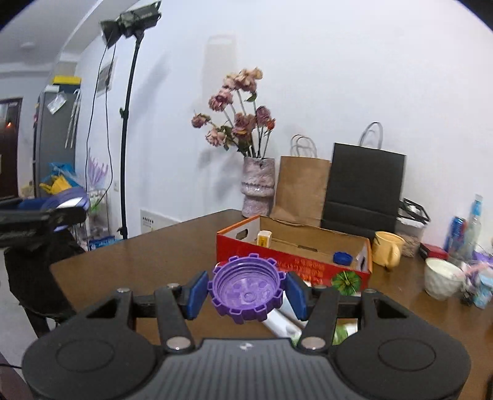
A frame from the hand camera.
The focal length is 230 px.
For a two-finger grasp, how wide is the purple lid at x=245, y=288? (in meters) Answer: 0.043 m
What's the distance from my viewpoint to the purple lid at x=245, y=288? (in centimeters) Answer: 14.0 cm
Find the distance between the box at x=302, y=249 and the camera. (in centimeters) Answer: 64.7 cm
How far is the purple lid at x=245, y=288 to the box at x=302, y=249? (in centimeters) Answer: 53.2 cm
